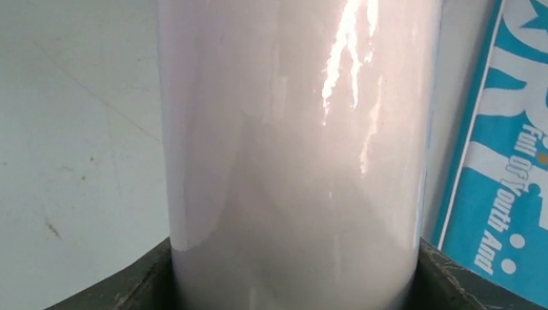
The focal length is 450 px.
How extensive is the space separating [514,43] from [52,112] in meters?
0.453

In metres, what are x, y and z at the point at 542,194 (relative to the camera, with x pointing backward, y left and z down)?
(-0.375, -0.232, 0.034)

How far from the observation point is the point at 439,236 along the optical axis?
36.2 centimetres

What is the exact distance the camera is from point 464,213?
365 mm

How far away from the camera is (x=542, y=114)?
0.412m

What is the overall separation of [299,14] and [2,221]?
38.8 cm

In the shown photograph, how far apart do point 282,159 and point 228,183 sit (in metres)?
0.012

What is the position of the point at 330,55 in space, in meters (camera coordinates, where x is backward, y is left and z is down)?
(-0.081, -0.010, -0.018)

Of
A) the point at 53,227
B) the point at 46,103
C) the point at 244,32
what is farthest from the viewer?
the point at 46,103

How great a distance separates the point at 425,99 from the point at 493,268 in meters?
0.304

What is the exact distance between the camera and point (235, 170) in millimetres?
88

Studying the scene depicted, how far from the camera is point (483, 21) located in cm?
47.9

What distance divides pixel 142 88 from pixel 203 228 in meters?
0.372

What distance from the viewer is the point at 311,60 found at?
0.265ft

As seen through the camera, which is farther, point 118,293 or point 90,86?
point 90,86

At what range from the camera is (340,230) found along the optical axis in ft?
0.287

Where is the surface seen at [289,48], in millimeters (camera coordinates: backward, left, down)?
(-81, -3, -19)

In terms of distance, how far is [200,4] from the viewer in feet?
0.280

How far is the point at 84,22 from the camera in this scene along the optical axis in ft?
1.564

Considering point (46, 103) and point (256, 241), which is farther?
point (46, 103)

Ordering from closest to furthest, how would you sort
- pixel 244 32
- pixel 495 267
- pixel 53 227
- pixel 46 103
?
pixel 244 32, pixel 495 267, pixel 53 227, pixel 46 103

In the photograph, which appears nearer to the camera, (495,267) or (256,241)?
(256,241)

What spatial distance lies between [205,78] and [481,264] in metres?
0.327
